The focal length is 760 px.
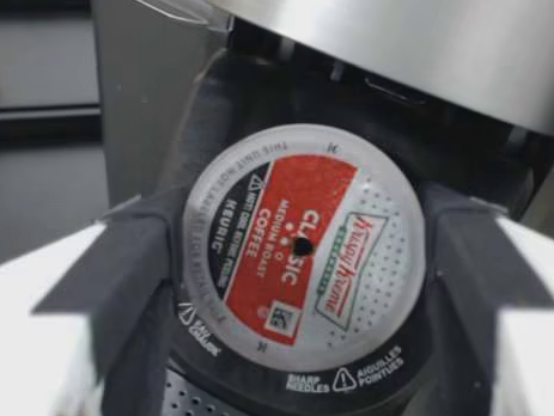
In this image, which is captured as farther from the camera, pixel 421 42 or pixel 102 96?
pixel 102 96

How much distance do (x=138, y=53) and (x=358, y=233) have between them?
19.0 cm

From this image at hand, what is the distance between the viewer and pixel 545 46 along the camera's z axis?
163 mm

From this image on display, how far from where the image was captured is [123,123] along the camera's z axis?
32.1 centimetres

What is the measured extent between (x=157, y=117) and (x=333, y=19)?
0.158 m

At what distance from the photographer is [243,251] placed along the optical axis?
124 millimetres

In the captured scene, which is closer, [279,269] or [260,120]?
[279,269]

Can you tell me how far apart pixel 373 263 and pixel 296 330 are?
0.017 metres

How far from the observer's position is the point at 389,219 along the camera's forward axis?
11.9 centimetres

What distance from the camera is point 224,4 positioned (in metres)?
0.175

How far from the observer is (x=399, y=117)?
215mm

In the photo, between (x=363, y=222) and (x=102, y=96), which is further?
(x=102, y=96)

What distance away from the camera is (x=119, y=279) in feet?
0.268

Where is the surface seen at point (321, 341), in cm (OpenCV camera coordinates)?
(0.7, 2.2, 12.4)

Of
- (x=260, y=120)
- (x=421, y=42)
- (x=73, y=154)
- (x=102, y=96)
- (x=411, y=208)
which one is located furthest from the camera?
(x=73, y=154)

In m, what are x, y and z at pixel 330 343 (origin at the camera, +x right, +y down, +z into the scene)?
(0.009, 0.022, 0.124)

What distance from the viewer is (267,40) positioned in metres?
0.222

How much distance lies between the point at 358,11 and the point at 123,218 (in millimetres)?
77

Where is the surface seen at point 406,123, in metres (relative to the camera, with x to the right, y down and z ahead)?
(0.036, -0.024, 0.214)

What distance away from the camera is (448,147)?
213mm

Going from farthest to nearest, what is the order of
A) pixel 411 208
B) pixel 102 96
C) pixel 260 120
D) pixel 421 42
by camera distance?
pixel 102 96 → pixel 260 120 → pixel 421 42 → pixel 411 208

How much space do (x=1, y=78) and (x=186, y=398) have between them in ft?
1.100
